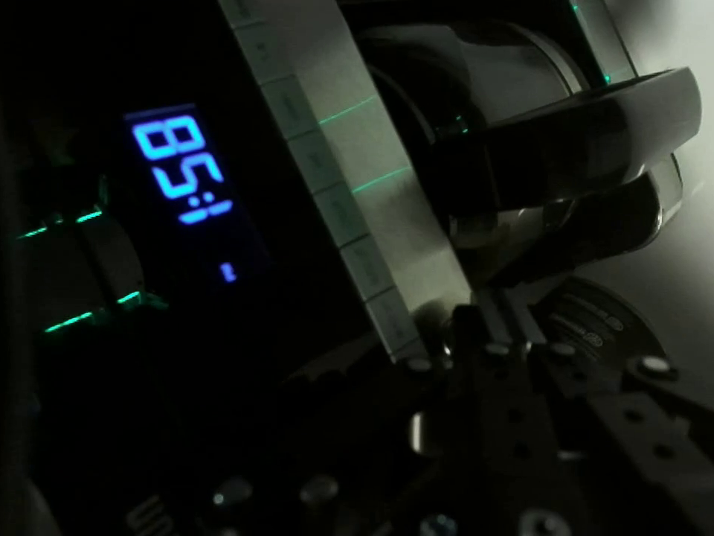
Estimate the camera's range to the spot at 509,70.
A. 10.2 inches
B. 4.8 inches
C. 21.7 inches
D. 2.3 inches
A

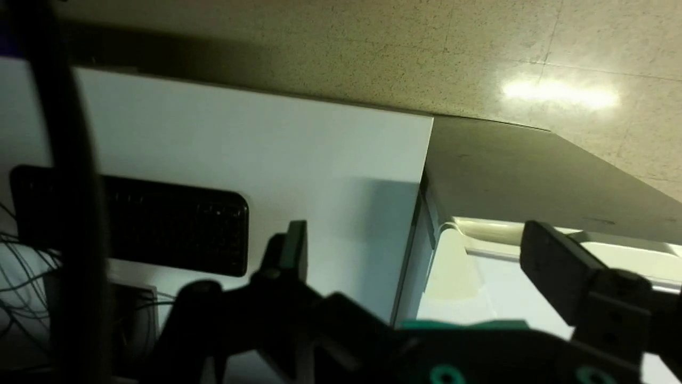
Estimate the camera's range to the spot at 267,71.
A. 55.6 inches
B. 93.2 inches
A

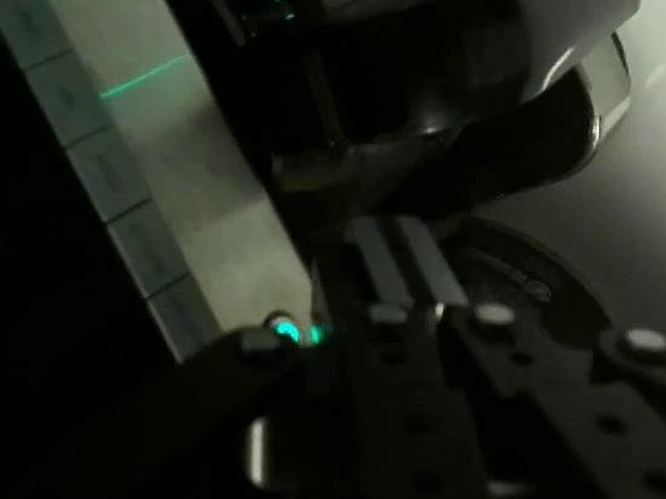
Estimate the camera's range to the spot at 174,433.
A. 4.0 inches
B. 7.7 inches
A

